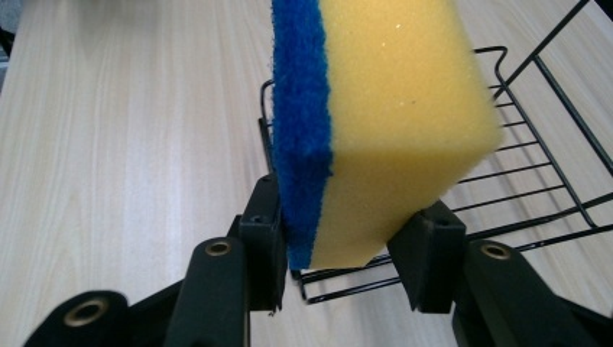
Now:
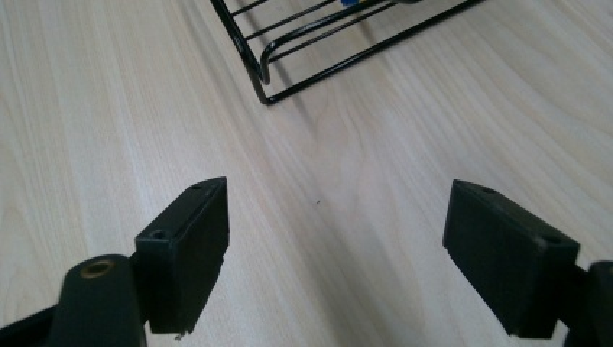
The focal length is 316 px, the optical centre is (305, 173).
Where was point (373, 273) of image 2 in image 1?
out of view
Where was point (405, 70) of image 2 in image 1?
hidden
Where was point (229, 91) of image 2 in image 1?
hidden
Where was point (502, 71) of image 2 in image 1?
hidden
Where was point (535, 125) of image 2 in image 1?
out of view
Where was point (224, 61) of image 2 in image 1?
hidden
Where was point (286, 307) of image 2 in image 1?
out of view
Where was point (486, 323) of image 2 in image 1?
out of view
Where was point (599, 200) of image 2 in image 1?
out of view
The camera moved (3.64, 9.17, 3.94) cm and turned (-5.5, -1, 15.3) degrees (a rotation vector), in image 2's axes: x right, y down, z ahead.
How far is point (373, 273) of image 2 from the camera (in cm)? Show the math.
Same point in image 1: out of view, so can't triangulate
Depth ≈ 14.6 cm
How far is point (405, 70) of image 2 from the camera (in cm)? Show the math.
Same point in image 1: hidden, so can't triangulate
Depth ≈ 18.0 cm
